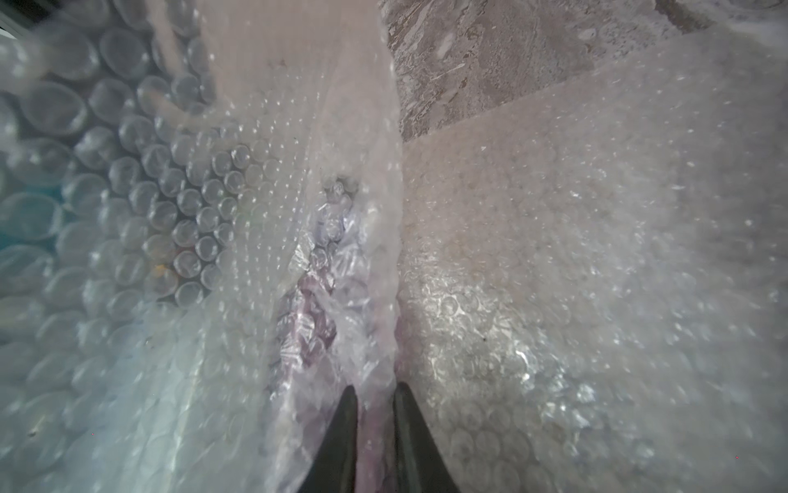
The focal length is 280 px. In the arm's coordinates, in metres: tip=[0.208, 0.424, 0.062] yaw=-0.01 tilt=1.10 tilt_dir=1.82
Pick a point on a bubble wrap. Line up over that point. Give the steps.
Bubble wrap: at (554, 256)
Going straight down, the gripper lands at: (425, 410)
Gap right in the image ≈ 0.071 m
Gap up in the image ≈ 0.059 m
Image right, in the arm's axes = (cos(yaw), sin(yaw)) = (cos(-0.01), sin(-0.01)) = (1.000, -0.010)
Image up, in the arm's axes = (-sin(yaw), cos(yaw)) = (0.010, 1.000)
Move = gap right × image right + gap up × image up = 0.071 × (1.000, -0.010) + 0.059 × (0.010, 1.000) = (0.072, 0.058) m
Goal = tip + move = (0.208, 0.424) + (0.072, 0.058) = (0.280, 0.482) m
Distance to move = √(0.072² + 0.058²) = 0.092 m
Lined up to begin with (within 0.02 m)? 0.092 ≥ 0.02, so no
